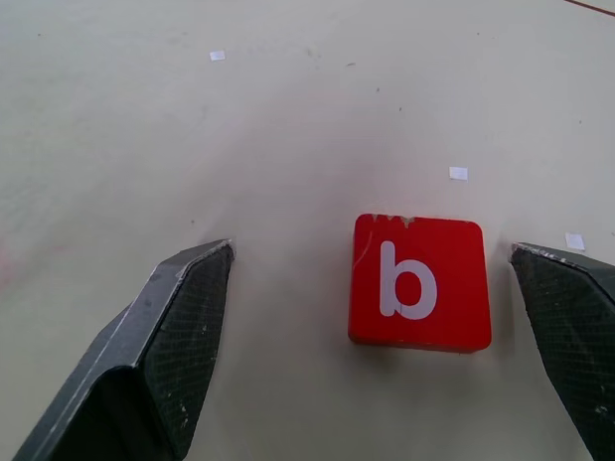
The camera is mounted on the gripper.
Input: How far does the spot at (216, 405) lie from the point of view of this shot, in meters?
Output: 0.086
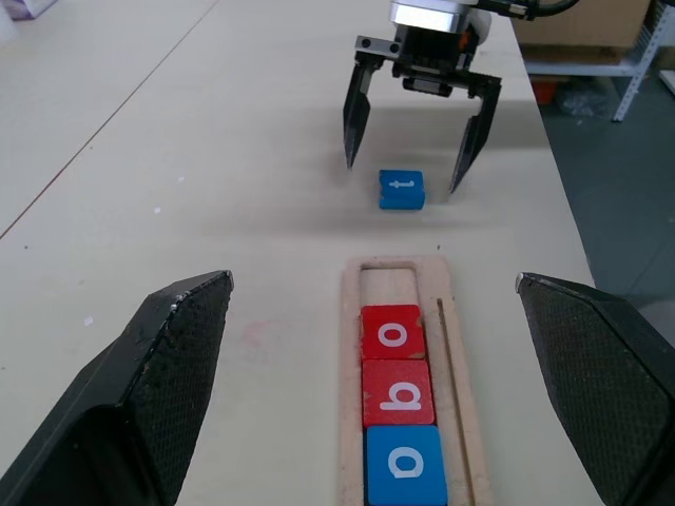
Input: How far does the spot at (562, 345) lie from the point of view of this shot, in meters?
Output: 0.084
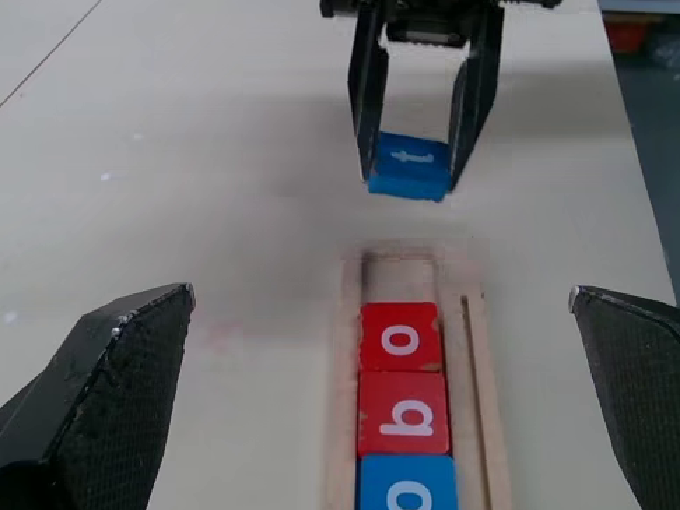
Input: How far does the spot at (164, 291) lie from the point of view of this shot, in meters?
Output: 0.092
